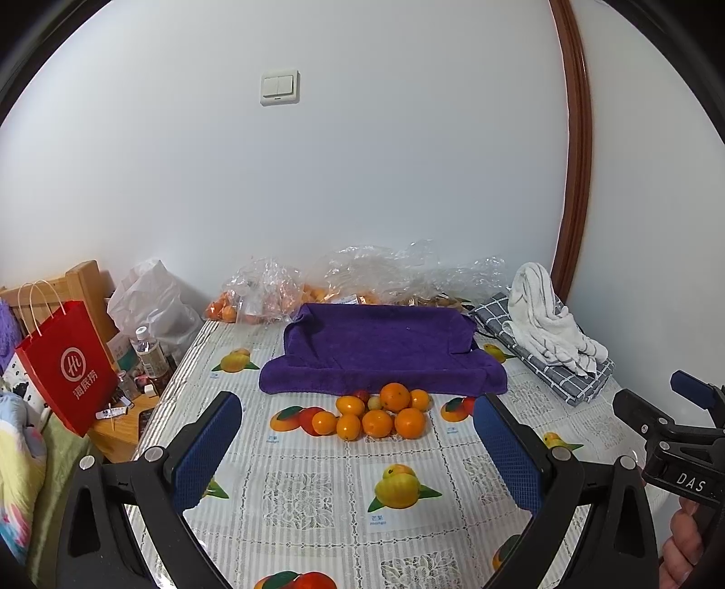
how wide the smooth orange fruit @ <393, 395> is?
A: 39 millimetres B: 55 millimetres
-> A
Does the purple towel @ <338, 348> or the smooth orange fruit @ <393, 395> sit farther from the camera?
A: the smooth orange fruit B: the purple towel
-> B
How far back from the lens is the large orange @ <411, 420>?
A: 334 millimetres B: 153 millimetres
-> A
